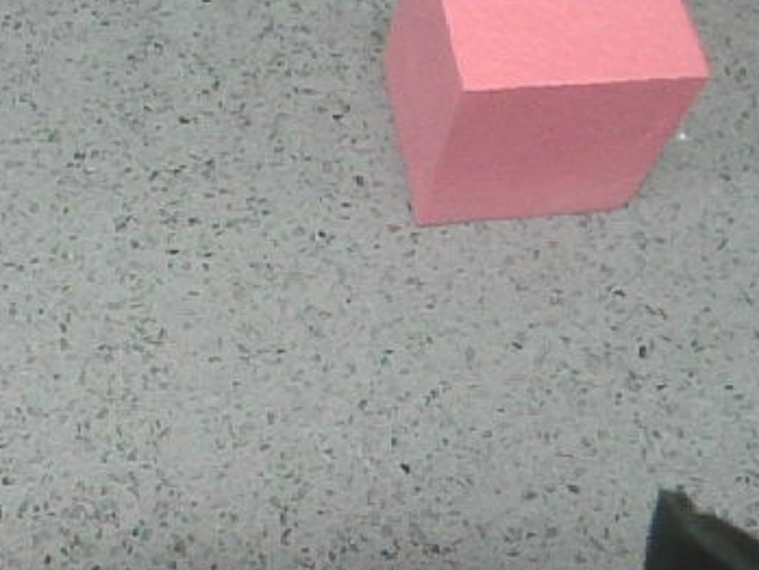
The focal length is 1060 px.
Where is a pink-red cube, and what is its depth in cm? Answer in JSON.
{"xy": [546, 68], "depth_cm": 24.8}
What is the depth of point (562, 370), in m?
0.278
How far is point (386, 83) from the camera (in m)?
0.314
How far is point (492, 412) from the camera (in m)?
0.272
